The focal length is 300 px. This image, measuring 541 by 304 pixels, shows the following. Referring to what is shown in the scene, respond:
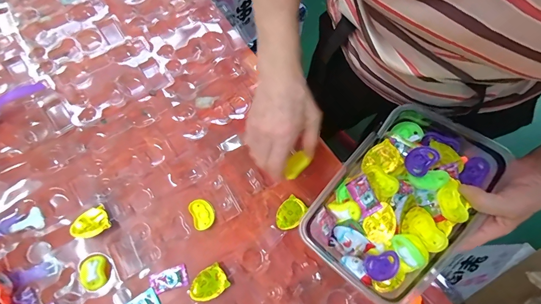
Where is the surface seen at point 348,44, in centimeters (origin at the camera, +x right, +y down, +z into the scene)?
(10.8, -14.8, 41.4)

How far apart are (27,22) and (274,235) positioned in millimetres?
601

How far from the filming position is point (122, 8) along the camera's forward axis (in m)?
0.585

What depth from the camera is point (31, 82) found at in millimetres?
515

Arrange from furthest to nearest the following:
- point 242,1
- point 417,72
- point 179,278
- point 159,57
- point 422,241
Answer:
point 242,1, point 159,57, point 179,278, point 422,241, point 417,72

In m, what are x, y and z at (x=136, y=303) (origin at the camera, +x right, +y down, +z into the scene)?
(-0.190, 0.214, 0.425)

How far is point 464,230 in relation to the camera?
0.349m

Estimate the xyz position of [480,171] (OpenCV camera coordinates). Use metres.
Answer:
(0.265, 0.025, 0.377)

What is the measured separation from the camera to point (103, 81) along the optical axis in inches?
20.87

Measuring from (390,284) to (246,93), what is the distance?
370mm

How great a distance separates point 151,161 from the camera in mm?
492

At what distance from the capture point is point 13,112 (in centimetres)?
50.2

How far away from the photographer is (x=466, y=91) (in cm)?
35.6

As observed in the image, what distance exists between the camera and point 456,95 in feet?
1.197

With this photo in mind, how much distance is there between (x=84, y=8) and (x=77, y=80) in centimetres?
16.7

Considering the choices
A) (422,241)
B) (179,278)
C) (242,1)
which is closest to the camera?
(422,241)

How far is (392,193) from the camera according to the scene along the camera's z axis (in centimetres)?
38.3

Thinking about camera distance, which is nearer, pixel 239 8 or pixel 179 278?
pixel 179 278

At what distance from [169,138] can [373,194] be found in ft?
1.104

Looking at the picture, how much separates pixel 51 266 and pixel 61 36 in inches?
15.97

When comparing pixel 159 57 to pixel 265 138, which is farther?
pixel 159 57

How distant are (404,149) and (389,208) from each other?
0.081 meters

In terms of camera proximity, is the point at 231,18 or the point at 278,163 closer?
the point at 278,163
